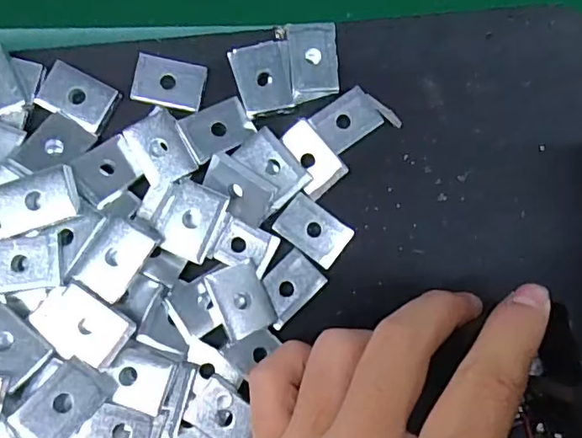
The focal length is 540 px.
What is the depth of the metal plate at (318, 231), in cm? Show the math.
Edges: (284, 208), (341, 251)
Actual size ≈ 2.9 cm
Size in pixels = √((341 - 284)² + (251 - 208)²) = 71 px
Distance from the camera = focal length · actual size / size in pixels = 540 · 2.9 / 71 = 22.1 cm
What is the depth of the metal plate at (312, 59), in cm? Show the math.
Edges: (312, 23), (312, 96)
Actual size ≈ 2.9 cm
Size in pixels = 96 - 23 = 73 px
Distance from the camera = focal length · actual size / size in pixels = 540 · 2.9 / 73 = 21.5 cm
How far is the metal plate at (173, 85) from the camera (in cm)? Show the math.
Edges: (134, 75), (203, 91)
Actual size ≈ 2.9 cm
Size in pixels = √((203 - 134)² + (91 - 75)²) = 71 px
Distance from the camera = focal length · actual size / size in pixels = 540 · 2.9 / 71 = 22.1 cm
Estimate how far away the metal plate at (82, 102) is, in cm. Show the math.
Edges: (43, 80), (109, 114)
Actual size ≈ 3.0 cm
Size in pixels = √((109 - 43)² + (114 - 80)²) = 74 px
Distance from the camera = focal length · actual size / size in pixels = 540 · 3.0 / 74 = 21.9 cm
